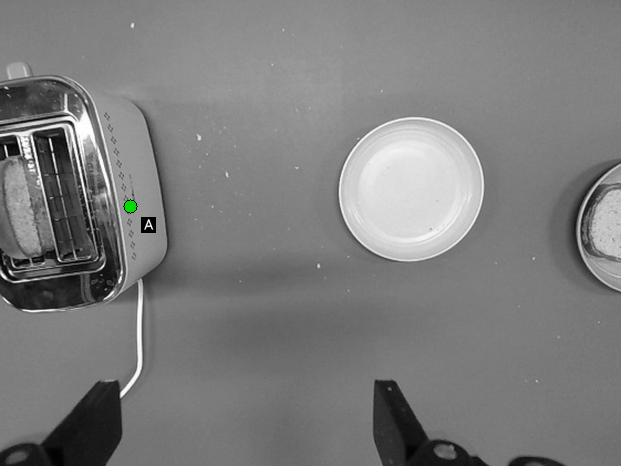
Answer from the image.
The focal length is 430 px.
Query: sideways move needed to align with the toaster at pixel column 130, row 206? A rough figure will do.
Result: 16cm to the left
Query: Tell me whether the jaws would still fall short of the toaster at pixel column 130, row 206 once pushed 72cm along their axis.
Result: no
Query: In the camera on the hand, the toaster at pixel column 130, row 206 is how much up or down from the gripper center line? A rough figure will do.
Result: 6cm up
